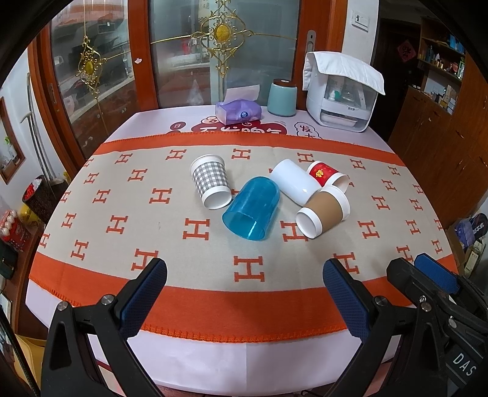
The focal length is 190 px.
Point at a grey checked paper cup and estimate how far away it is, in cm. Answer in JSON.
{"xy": [211, 182], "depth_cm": 31.7}
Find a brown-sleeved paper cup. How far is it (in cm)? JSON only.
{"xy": [323, 211], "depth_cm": 28.5}
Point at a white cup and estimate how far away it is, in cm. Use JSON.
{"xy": [294, 180], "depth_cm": 34.3}
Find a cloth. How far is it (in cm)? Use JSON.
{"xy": [350, 68], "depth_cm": 42.4}
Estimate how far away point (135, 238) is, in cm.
30.0
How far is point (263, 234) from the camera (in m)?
0.302
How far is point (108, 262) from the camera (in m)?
0.263
